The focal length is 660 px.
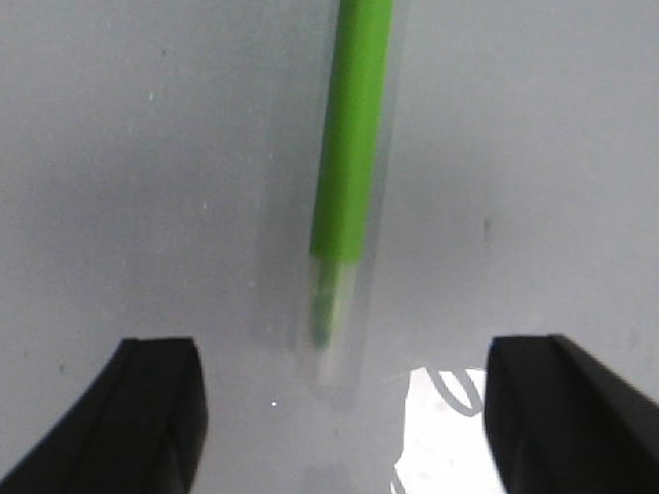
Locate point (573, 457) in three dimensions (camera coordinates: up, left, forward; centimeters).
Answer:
(-2.6, -3.0, 8.4)

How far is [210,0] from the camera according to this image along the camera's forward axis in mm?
206

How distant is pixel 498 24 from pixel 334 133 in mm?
62

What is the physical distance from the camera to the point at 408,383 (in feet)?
0.692

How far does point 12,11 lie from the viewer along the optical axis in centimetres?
20.8

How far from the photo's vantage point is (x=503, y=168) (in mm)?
206

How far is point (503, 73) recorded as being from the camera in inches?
8.06

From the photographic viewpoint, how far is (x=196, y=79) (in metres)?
0.208

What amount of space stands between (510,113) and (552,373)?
0.405ft

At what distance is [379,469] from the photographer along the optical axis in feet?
0.697

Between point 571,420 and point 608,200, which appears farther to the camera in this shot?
point 608,200

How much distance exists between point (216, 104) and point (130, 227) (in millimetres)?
48

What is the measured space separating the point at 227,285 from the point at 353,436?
0.204 feet

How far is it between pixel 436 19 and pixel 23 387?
17.5 cm

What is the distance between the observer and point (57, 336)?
213 millimetres

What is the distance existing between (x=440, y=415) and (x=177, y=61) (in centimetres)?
13.9

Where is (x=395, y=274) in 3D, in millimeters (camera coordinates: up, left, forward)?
(-9, -21, 209)

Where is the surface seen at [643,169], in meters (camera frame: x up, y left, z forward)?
(0.024, -0.097, 0.205)

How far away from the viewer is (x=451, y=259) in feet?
0.684

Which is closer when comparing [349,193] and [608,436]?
[608,436]
